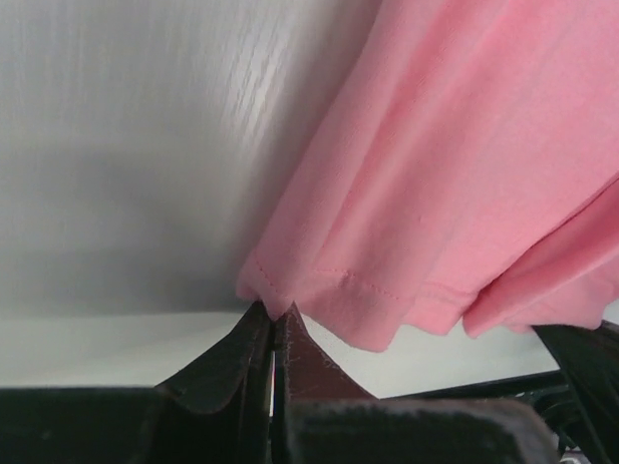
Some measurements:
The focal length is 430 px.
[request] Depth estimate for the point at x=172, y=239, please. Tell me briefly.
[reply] It's about 11.6 cm away.
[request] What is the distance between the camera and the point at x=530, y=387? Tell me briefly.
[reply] It's about 32.0 cm away.
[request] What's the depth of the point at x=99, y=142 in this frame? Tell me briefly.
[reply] Roughly 9.2 cm.
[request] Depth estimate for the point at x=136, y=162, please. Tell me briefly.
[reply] 9.8 cm from the camera.
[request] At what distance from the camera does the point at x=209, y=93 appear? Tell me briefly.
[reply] Estimated at 9.3 cm.
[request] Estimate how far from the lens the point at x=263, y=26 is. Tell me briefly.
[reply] I'd say 8.7 cm.
